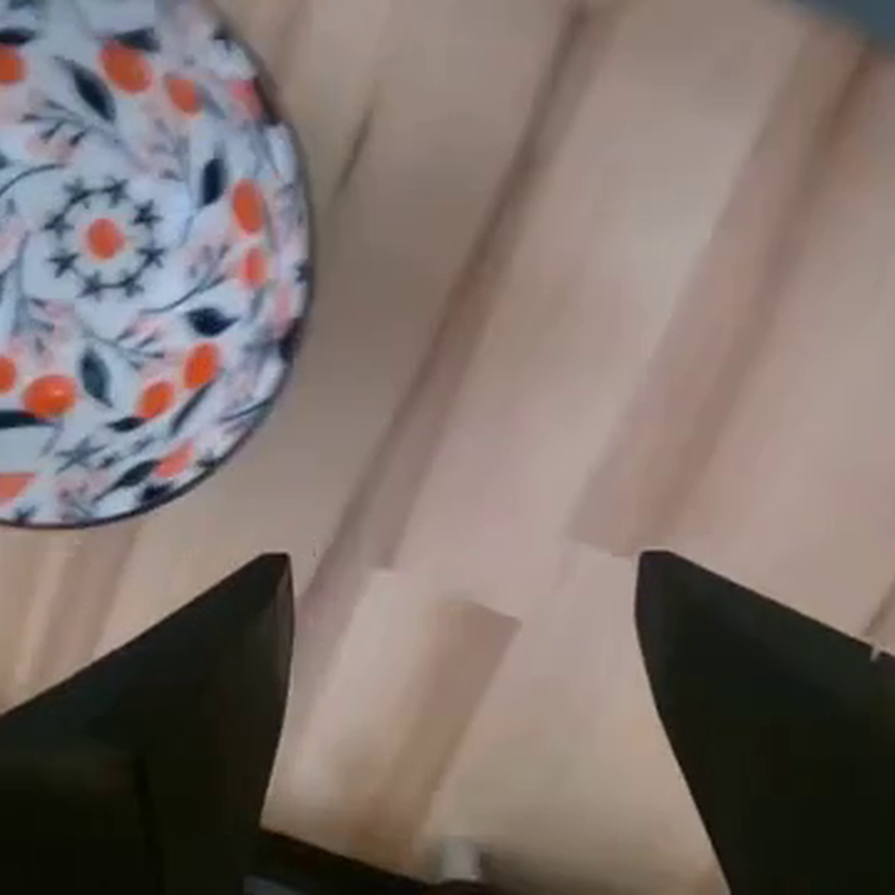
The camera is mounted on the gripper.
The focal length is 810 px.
hand-frame displacement to the floral mini bowl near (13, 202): Left: 10 centimeters, up: 5 centimeters, forward: 11 centimeters.
